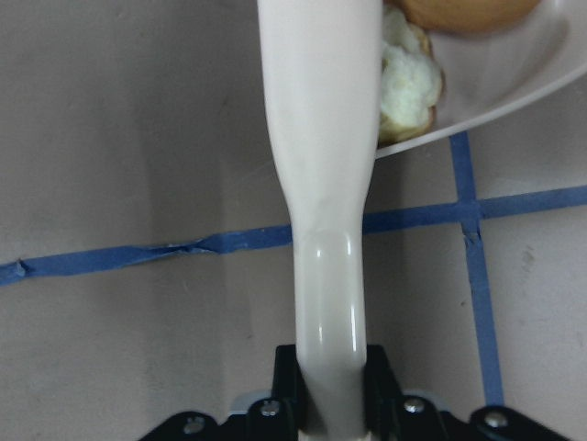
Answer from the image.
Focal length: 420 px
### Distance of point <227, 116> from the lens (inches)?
7.9 in

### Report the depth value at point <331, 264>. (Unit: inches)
5.4 in

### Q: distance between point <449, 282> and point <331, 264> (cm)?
10.0 cm

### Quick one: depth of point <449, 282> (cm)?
21.2 cm

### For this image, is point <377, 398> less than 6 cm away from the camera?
no

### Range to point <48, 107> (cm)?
19.1 cm

